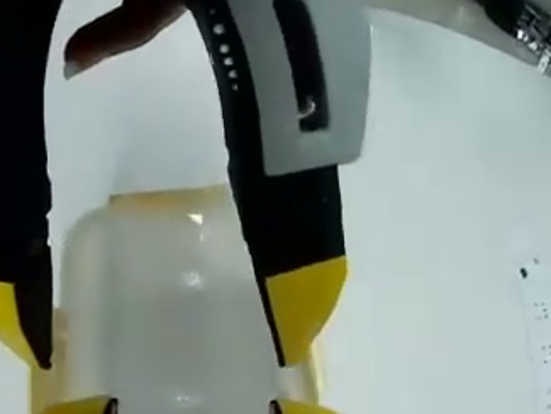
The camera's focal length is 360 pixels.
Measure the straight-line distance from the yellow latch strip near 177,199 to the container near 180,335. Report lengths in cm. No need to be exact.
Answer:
10cm.
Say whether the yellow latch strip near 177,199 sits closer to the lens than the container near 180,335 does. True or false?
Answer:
False.
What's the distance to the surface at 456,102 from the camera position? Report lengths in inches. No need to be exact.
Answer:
17in.
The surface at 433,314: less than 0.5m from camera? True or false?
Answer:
True.
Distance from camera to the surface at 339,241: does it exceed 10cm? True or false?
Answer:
False.
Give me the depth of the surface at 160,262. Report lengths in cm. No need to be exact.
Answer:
23cm.
